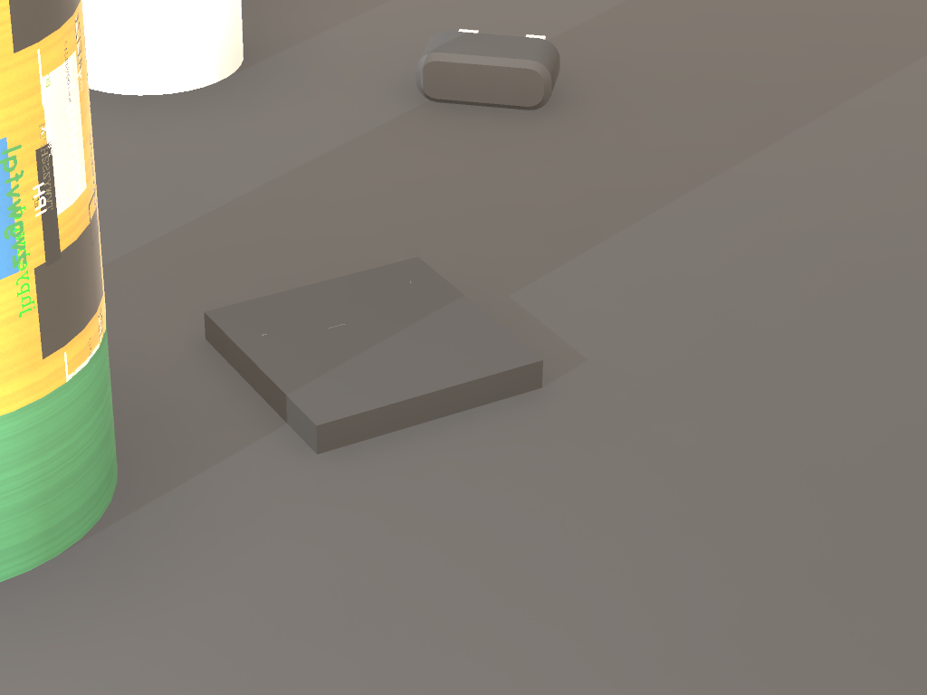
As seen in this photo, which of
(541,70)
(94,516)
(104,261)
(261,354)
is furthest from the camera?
(541,70)

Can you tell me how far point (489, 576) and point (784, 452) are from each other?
0.282 feet

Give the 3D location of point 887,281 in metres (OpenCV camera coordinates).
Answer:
(0.114, -0.018, 0.587)

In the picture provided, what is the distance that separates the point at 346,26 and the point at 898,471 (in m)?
0.305

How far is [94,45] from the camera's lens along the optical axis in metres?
0.682

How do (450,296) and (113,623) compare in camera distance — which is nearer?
(113,623)

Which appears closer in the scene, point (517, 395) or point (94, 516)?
point (94, 516)

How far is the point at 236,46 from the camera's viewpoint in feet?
2.306

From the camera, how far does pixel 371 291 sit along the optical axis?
22.11 inches

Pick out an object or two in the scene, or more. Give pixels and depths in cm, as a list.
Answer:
- charger (488, 70): 67.5 cm

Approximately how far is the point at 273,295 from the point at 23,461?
0.388 feet

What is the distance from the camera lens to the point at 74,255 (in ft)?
1.479

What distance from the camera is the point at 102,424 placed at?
18.89 inches

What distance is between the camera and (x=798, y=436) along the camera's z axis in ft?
1.704

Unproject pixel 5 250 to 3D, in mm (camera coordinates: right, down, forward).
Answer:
(-90, -19, 431)

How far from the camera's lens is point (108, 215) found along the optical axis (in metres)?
0.614

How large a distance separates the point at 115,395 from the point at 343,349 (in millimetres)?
56

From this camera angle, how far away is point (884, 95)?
69.6 cm
